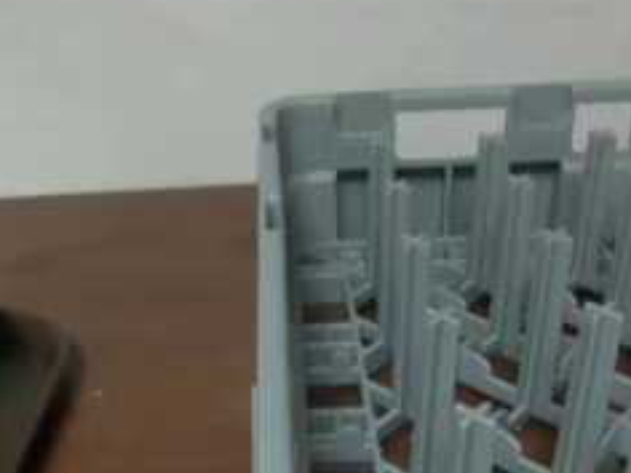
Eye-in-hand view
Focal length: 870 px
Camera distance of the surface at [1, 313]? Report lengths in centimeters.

~45 centimeters.

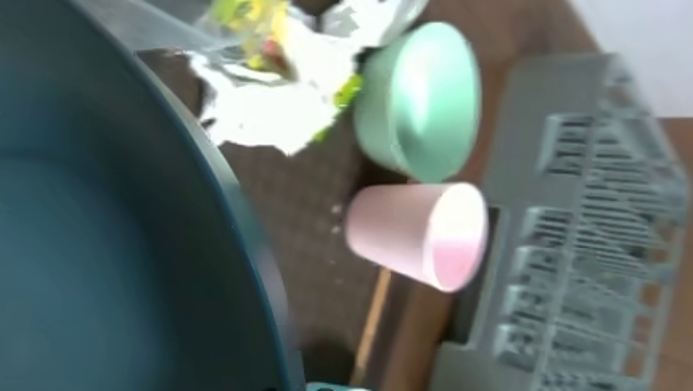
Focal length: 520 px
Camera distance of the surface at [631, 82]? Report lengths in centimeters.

~59 centimeters.

